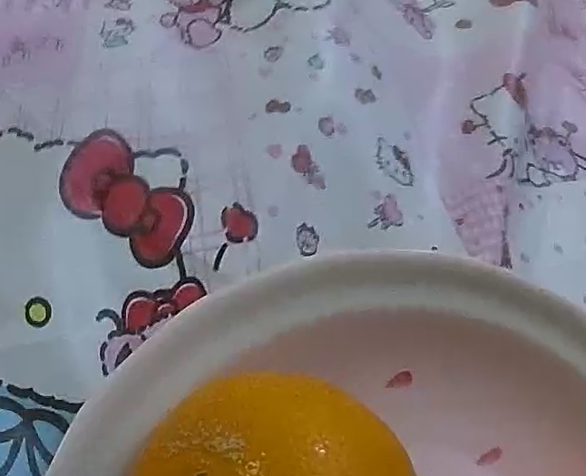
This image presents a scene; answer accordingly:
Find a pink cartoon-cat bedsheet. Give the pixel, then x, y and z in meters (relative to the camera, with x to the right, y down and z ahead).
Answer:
[174,56], at (-0.048, -0.078, 0.224)

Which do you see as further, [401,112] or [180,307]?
[401,112]

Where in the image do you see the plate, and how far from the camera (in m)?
(446, 292), 0.158 m

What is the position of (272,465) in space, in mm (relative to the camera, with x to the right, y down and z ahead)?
(-3, 38, 89)

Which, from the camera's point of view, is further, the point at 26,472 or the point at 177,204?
the point at 177,204

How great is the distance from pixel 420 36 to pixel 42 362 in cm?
21.7

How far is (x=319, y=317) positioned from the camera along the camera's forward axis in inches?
5.96

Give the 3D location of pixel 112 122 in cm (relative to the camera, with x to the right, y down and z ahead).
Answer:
(-6.5, -4.5, 19.7)

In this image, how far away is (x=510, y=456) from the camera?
149mm

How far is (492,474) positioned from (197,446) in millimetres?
99

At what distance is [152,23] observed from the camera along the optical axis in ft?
0.779

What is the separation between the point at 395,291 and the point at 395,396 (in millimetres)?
31

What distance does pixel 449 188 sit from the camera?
197 millimetres

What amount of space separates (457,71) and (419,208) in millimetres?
90

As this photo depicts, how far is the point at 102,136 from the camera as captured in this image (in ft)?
0.633

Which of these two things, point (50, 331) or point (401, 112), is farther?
point (401, 112)

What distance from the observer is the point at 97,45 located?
0.734ft

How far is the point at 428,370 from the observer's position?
158mm

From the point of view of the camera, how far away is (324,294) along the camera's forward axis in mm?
153
